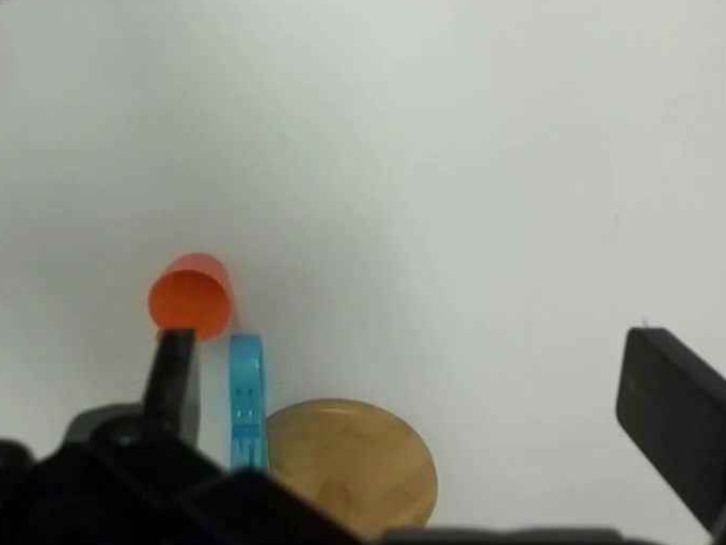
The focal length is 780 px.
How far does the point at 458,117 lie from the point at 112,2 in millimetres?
232

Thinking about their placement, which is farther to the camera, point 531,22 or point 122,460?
point 531,22

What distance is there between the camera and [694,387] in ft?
0.47

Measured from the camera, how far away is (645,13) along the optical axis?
0.49 metres

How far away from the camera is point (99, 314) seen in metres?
0.57

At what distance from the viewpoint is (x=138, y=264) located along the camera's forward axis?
0.55 m

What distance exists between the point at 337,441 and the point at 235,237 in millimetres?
187

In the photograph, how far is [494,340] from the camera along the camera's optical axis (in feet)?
1.97

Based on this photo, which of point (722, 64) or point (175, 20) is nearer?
point (175, 20)

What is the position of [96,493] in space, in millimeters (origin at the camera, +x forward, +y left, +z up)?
(108, 38, -31)

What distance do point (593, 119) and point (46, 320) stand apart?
1.350ft

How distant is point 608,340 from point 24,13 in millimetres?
465

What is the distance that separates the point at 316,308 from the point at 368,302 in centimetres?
3.8

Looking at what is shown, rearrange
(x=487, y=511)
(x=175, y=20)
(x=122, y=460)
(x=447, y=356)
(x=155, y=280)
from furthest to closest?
(x=487, y=511) → (x=447, y=356) → (x=155, y=280) → (x=175, y=20) → (x=122, y=460)

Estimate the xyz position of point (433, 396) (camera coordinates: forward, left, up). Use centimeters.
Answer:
(62.1, -5.3, -9.6)

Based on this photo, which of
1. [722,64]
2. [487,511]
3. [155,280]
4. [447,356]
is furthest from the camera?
[487,511]

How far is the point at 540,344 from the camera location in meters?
0.60

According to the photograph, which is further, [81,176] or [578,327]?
[578,327]

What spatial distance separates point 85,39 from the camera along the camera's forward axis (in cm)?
47.9

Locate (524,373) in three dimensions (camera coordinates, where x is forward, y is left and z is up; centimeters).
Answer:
(61.4, -11.9, -7.6)

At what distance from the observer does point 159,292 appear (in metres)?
0.53

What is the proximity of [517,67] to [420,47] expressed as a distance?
2.45 inches

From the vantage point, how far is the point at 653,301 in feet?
1.94
